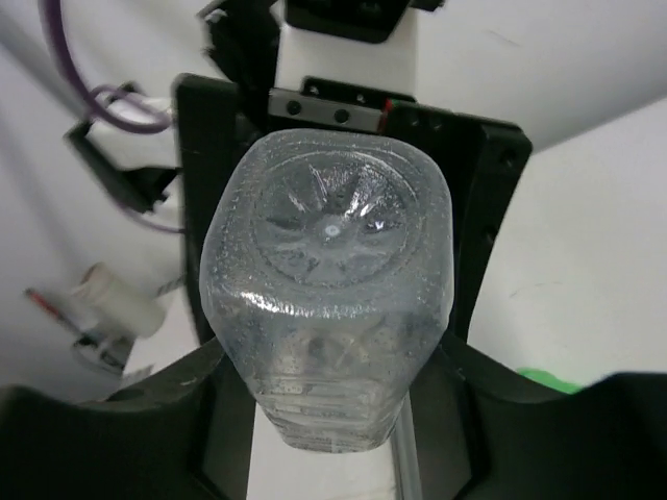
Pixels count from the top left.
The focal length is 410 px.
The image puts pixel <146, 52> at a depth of 64.6 centimetres.
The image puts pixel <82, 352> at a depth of 110.5 centimetres.
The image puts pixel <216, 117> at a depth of 15.1 centimetres.
